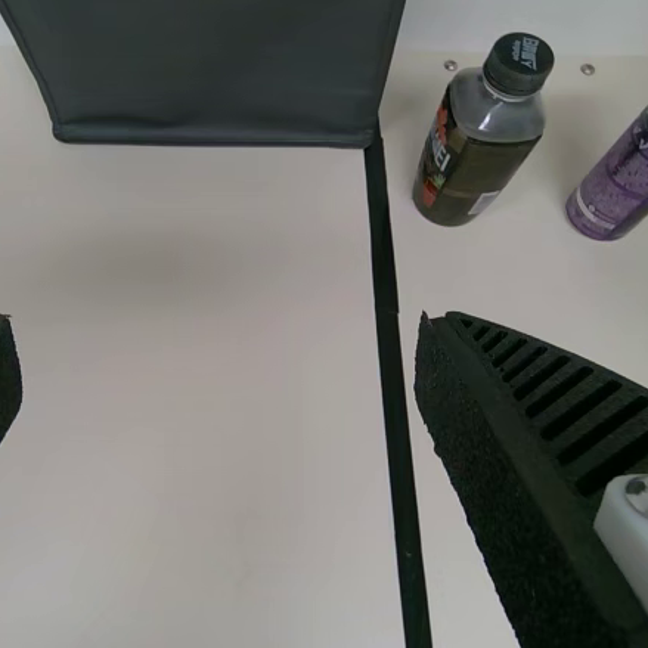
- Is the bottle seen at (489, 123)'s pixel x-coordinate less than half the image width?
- No.
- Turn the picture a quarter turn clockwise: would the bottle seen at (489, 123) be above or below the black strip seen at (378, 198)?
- Below.
